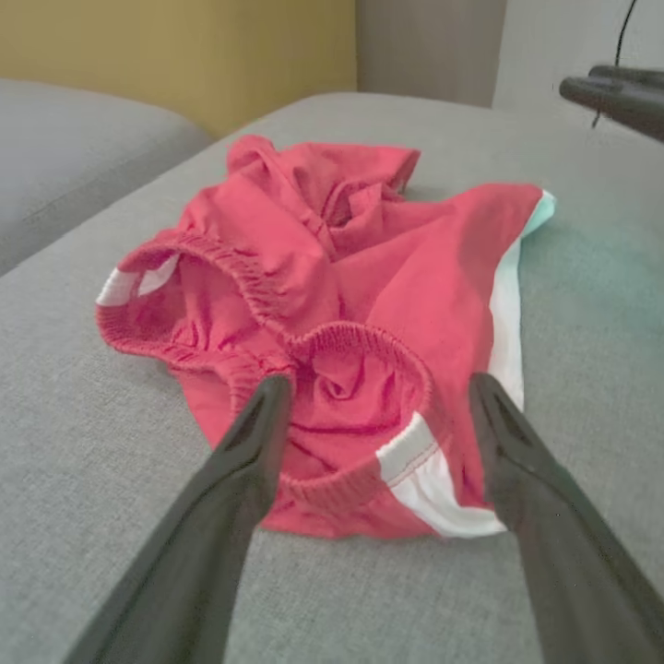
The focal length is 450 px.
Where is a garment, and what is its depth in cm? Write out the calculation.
Location: (325, 282)
Edges: (98, 301), (520, 367)
Span in the image = √((520 − 98)² + (367 − 301)²) = 427 px
Actual span ≈ 20.2 cm
Depth = focal length × actual span ÷ span in the image = 450 × 20.2 ÷ 427 = 21.3 cm
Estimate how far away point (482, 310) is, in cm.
20.8
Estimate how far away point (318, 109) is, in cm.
49.2
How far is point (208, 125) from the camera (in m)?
0.646
